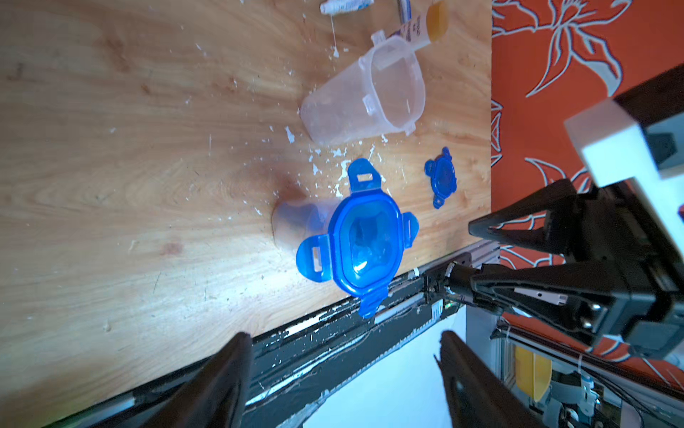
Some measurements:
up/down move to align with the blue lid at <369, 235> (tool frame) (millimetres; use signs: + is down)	24
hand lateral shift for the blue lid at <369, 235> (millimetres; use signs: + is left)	-20
